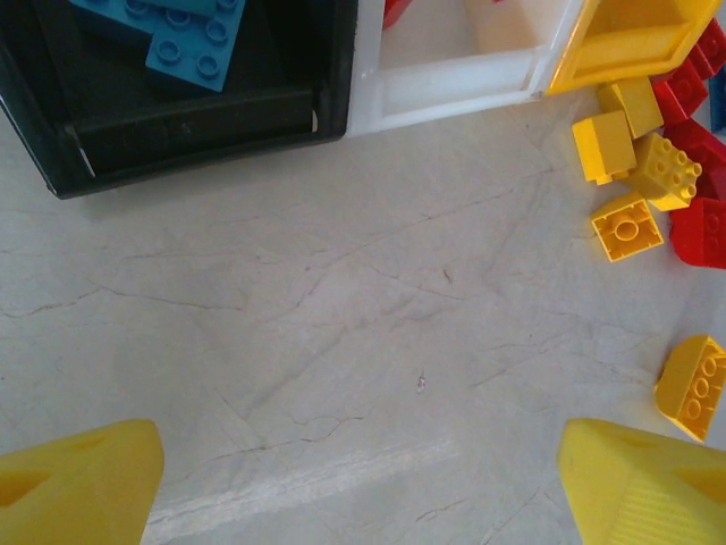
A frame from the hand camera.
1. Is the gripper currently to the right of the blue brick seen at 193,45, so that it must move left? Reply YES or NO.
YES
2. how far forward must the claw go to be level with the blue brick seen at 193,45
Use a full sentence.
The forward distance from the fingertips along the gripper's pointing direction to the blue brick seen at 193,45 is 144 mm.
3. Would moving the gripper 100 mm in its pointing direction leave it still before the square yellow brick seen at 604,142? Reply YES or NO.
YES
4. How much lateral travel brings the tool tip in line with the square yellow brick seen at 604,142? Use a full sentence.
The lateral offset of the square yellow brick seen at 604,142 from the gripper fingertips is 157 mm to the right.
5. In the wrist camera's image, what's the vertical gap between the square yellow brick seen at 604,142 and the gripper's pointing direction? Use a full sentence.
From the hand camera's perspective, the square yellow brick seen at 604,142 is offset from the gripper centerline by 24 mm up.
